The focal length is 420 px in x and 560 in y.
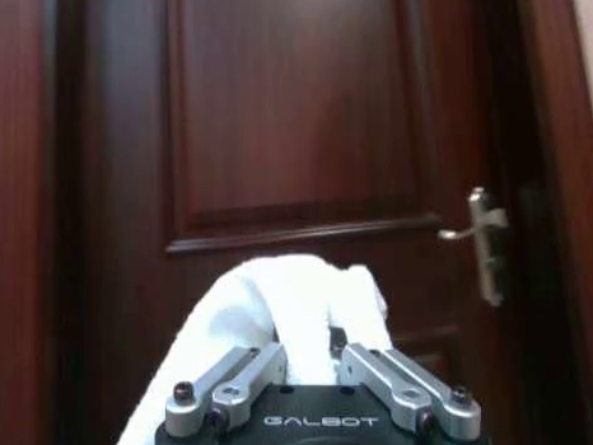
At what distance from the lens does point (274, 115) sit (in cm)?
67.9

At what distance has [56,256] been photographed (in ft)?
1.692

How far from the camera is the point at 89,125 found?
0.603 m

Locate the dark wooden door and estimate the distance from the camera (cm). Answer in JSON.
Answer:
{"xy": [295, 82], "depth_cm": 69.0}

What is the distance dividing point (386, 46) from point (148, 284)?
1.617 ft

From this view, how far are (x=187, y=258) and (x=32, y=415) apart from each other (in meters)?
0.245

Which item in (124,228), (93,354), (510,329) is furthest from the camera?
(510,329)

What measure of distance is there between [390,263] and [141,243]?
39.0cm

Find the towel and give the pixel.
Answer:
(255, 329)

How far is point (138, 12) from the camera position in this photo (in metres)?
0.672

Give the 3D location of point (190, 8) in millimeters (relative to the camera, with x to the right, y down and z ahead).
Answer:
(-180, -271, 684)

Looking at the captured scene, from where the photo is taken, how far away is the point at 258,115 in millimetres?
676

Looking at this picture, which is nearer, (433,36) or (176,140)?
(176,140)

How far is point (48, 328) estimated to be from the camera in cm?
49.2

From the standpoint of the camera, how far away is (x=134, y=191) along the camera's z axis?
2.087 ft

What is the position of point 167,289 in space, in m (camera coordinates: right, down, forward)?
(-0.196, 0.075, 0.624)

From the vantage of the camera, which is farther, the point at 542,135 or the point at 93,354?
the point at 542,135

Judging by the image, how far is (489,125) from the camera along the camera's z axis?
0.724 m

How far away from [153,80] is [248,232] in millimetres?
242
